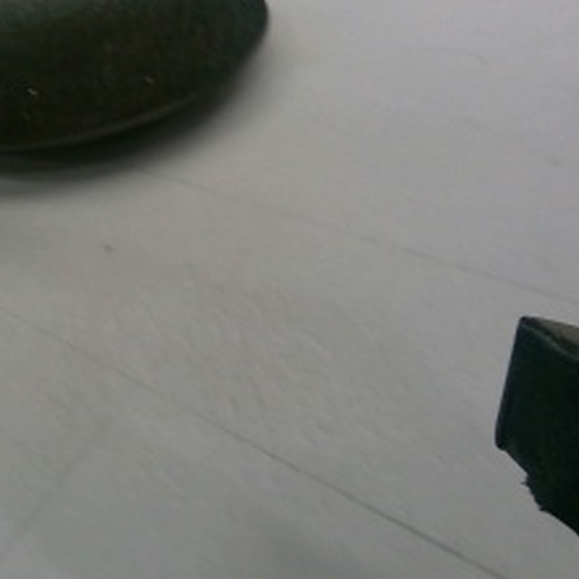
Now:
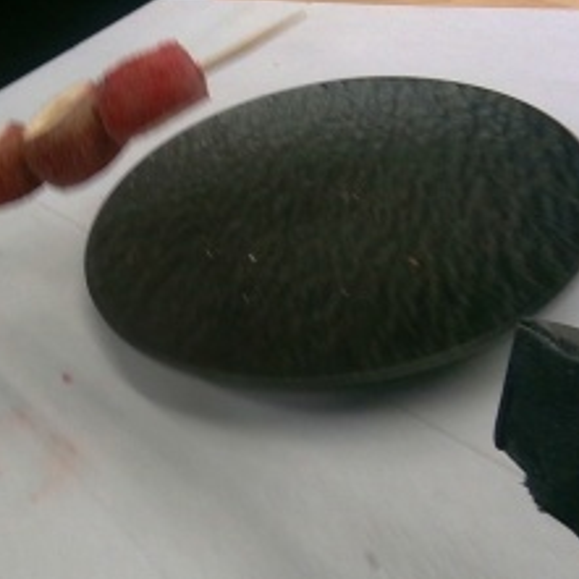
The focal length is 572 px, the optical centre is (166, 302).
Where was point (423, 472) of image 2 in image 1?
[148, 201]
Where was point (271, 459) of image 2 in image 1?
[45, 213]
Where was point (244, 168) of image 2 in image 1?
[30, 36]
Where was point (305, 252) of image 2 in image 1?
[74, 85]
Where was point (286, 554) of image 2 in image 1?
[53, 259]
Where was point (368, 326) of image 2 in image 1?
[112, 117]
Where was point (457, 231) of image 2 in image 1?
[181, 59]
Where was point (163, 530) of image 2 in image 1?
out of view
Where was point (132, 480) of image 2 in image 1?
out of view
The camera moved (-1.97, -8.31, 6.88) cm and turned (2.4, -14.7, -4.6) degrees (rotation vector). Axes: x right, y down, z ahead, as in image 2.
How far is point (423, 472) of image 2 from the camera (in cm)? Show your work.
In image 1: (148, 201)
Lens distortion: small
Corrected for the turn = (148, 201) rotated by (-2.4, 14.7, 4.6) degrees = (304, 228)
Parallax in y = 228 − 472 = -244 px
Pixels from centre = 228 − 302 = -74 px
Depth = (focal length × move down − pixels from centre × move ahead) ÷ parallax = (572 × (-8.31) − (-74) × 6.88) ÷ (-244) = (-4753.32 − (-509.12)) ÷ (-244) = -4244.2 ÷ (-244) = 17.4 cm
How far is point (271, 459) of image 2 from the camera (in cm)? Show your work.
In image 1: (45, 213)
Lens distortion: small
Corrected for the turn = (45, 213) rotated by (-2.4, 14.7, 4.6) degrees = (200, 236)
Parallax in y = 236 − 459 = -223 px
Pixels from centre = 236 − 302 = -66 px
Depth = (focal length × move down − pixels from centre × move ahead) ÷ parallax = (572 × (-8.31) − (-66) × 6.88) ÷ (-223) = (-4753.32 − (-454.08)) ÷ (-223) = -4299.24 ÷ (-223) = 19.3 cm
